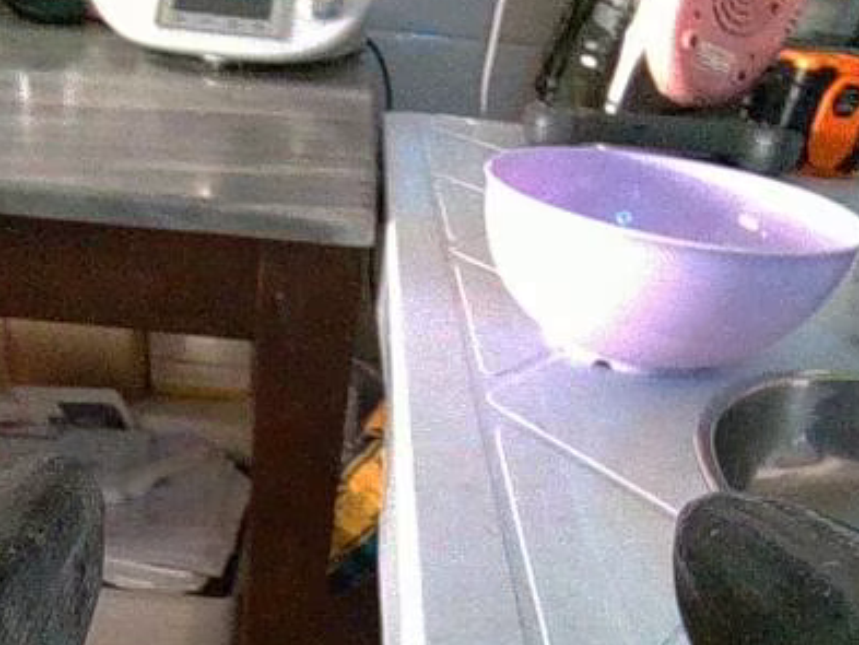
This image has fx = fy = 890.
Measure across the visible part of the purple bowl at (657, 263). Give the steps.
True span ≈ 12.1 cm
Endpoints: (487, 231), (826, 296)
Apparent span = √((826 - 487)² + (296 - 231)²) = 345 px
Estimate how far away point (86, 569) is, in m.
0.095
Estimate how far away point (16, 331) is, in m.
1.023
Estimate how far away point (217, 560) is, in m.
0.916
